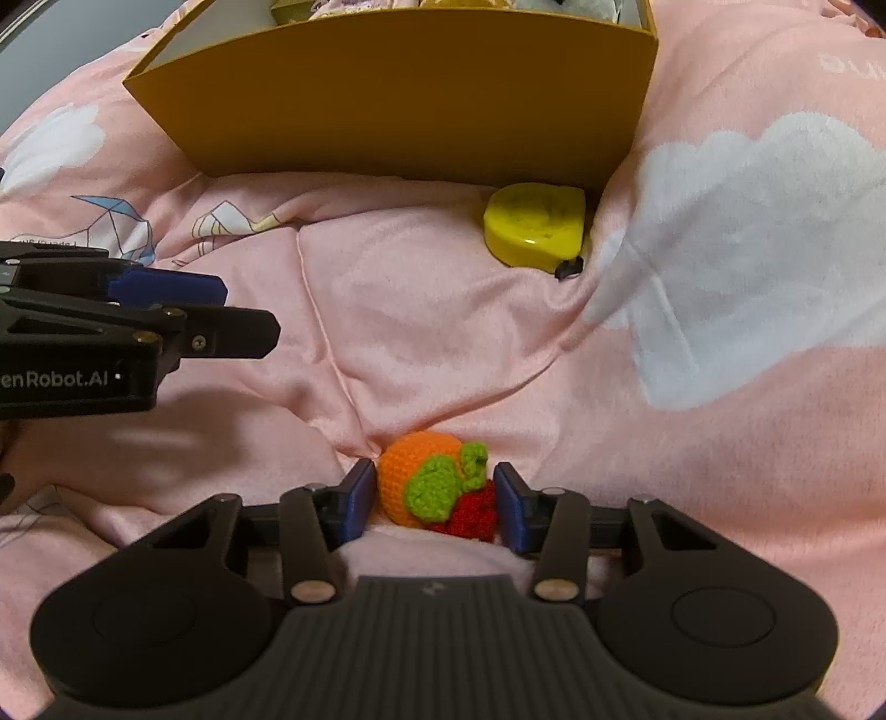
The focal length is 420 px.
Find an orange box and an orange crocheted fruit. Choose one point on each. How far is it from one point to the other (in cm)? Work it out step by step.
Orange box: pixel (484, 96), depth ≈ 14.8 cm
Orange crocheted fruit: pixel (401, 461), depth ≈ 13.8 cm
Gap in the image plane ≈ 15.1 cm
Depth gap = 14.8 − 13.8 = 1.0 cm
Distance = √(gap in the image plane² + depth gap²) = √(15.1² + 1.0²) = 15.1 cm
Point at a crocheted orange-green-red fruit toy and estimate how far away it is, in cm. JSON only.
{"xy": [432, 478], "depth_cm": 13.1}
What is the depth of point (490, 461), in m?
0.172
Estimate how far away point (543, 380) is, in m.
0.179
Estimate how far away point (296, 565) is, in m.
0.063
